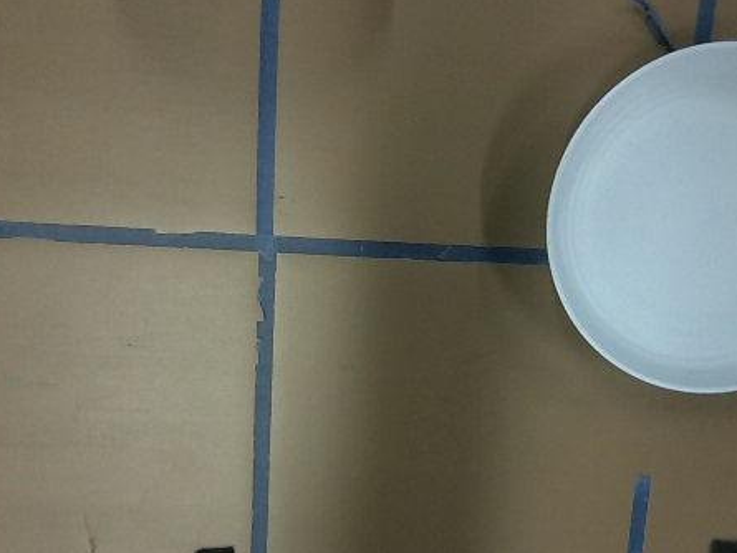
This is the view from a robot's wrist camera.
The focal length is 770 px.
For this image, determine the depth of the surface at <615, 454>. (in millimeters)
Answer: 477 millimeters
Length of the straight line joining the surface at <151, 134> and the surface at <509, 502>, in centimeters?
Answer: 31 centimeters
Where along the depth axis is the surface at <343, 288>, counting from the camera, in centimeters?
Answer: 46 centimeters
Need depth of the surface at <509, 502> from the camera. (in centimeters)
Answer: 48 centimeters
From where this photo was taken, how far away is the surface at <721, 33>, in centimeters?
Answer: 43 centimeters
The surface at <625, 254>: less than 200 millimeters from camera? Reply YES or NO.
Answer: NO
